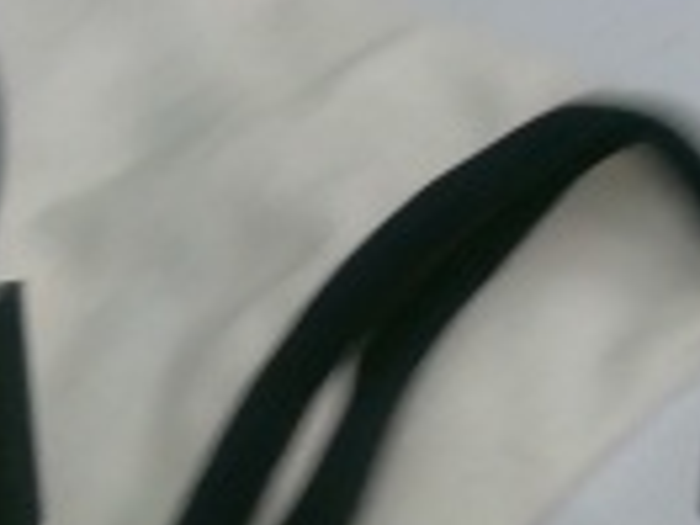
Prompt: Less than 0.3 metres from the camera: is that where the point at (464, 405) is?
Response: yes

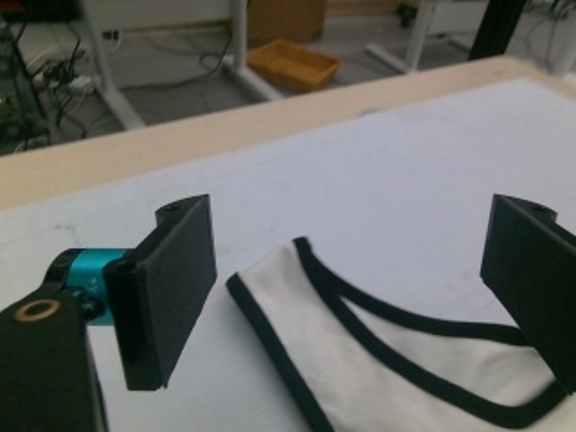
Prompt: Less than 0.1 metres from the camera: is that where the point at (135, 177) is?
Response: no

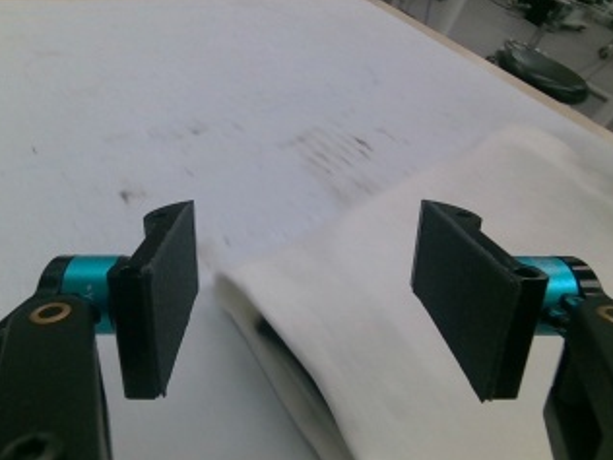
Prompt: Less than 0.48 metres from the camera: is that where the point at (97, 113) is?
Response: yes

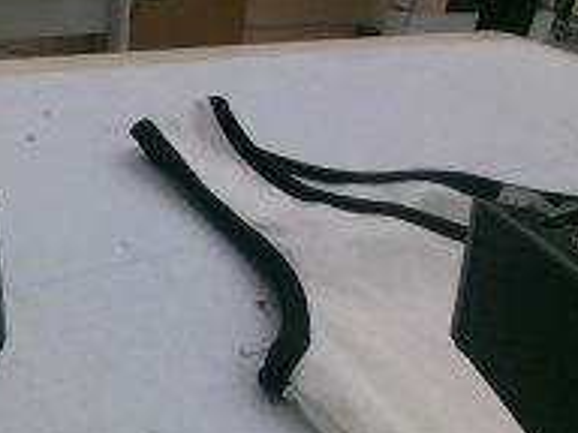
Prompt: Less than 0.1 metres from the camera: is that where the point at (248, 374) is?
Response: no

